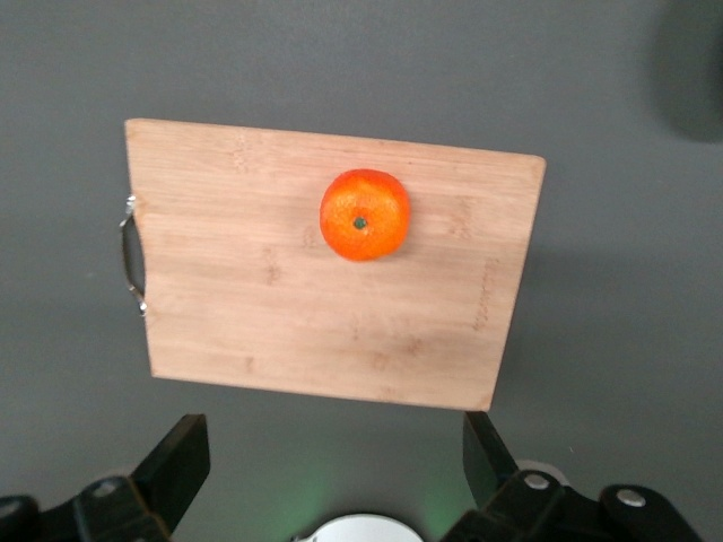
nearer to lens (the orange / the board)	The orange.
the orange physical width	0.064 metres.
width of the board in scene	0.329 metres.
